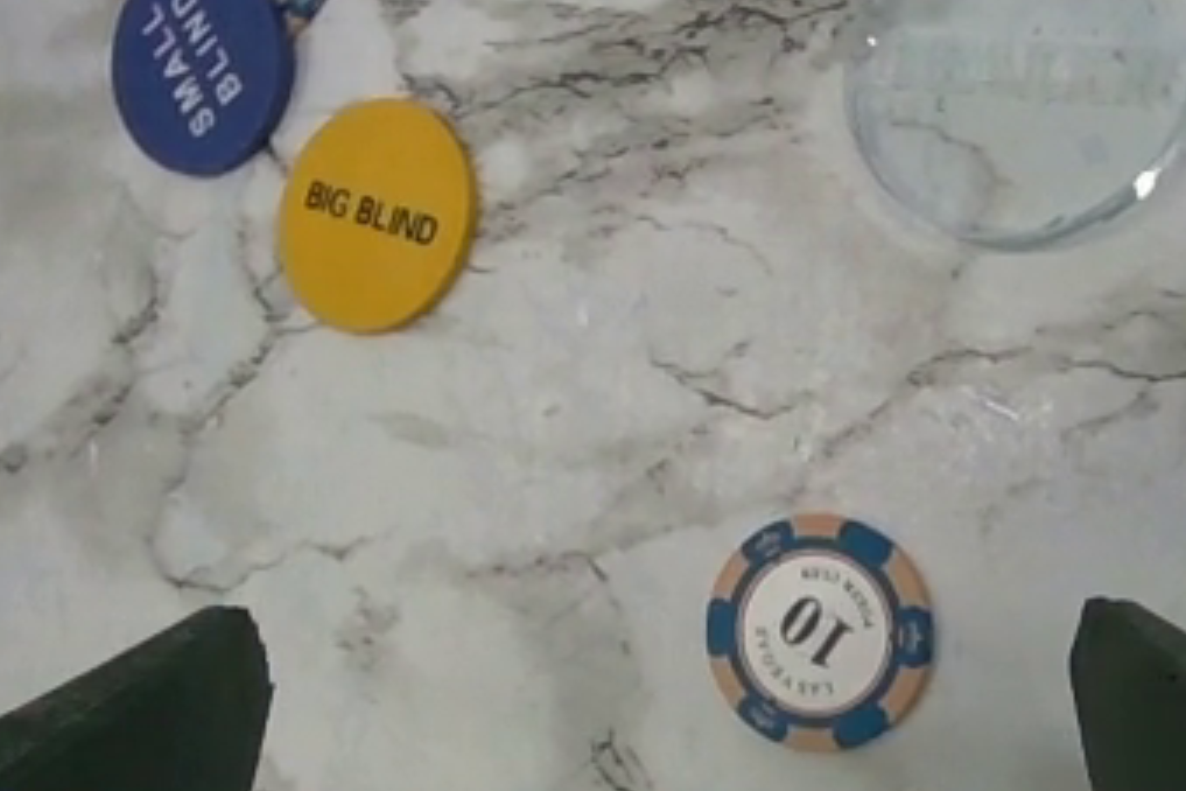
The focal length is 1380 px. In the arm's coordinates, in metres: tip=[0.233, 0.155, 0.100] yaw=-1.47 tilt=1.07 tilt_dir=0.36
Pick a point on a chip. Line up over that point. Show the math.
Chip: at (820, 610)
Going straight down, the gripper lands at: (906, 642)
Offset right in the picture ≈ -0.015 m
Offset up in the picture ≈ 0.004 m
Picture right, in the arm's axes = (cos(yaw), sin(yaw)) = (cos(-1.47), sin(-1.47)) = (0.101, -0.995)
Picture up, in the arm's axes = (-sin(yaw), cos(yaw)) = (0.995, 0.101)
Move = offset right × picture right + offset up × picture up = -0.015 × (0.101, -0.995) + 0.004 × (0.995, 0.101) = (0.002, 0.015) m
Goal = tip + move = (0.233, 0.155) + (0.002, 0.015) = (0.235, 0.170) m
Length of the move = √(0.002² + 0.015²) = 0.015 m
Lined up before moving (within 0.02 m)? 0.015 < 0.02, so yes
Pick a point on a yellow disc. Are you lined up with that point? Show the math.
Yellow disc: at (383, 204)
Going straight down, the gripper lands at: (906, 642)
Offset right in the picture ≈ -0.105 m
Offset up in the picture ≈ 0.087 m
Picture right, in the arm's axes = (cos(yaw), sin(yaw)) = (cos(-1.47), sin(-1.47)) = (0.101, -0.995)
Picture up, in the arm's axes = (-sin(yaw), cos(yaw)) = (0.995, 0.101)
Move = offset right × picture right + offset up × picture up = -0.105 × (0.101, -0.995) + 0.087 × (0.995, 0.101) = (0.076, 0.113) m
Goal = tip + move = (0.233, 0.155) + (0.076, 0.113) = (0.309, 0.268) m
Length of the move = √(0.076² + 0.113²) = 0.136 m
Lined up (within 0.02 m)? 0.136 ≥ 0.02, so no
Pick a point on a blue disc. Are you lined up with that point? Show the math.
Blue disc: at (204, 50)
Going straight down, the gripper lands at: (906, 642)
Offset right in the picture ≈ -0.150 m
Offset up in the picture ≈ 0.127 m
Picture right, in the arm's axes = (cos(yaw), sin(yaw)) = (cos(-1.47), sin(-1.47)) = (0.101, -0.995)
Picture up, in the arm's axes = (-sin(yaw), cos(yaw)) = (0.995, 0.101)
Move = offset right × picture right + offset up × picture up = -0.150 × (0.101, -0.995) + 0.127 × (0.995, 0.101) = (0.111, 0.162) m
Goal = tip + move = (0.233, 0.155) + (0.111, 0.162) = (0.344, 0.317) m
Length of the move = √(0.111² + 0.162²) = 0.196 m
Lined up (within 0.02 m)? 0.196 ≥ 0.02, so no
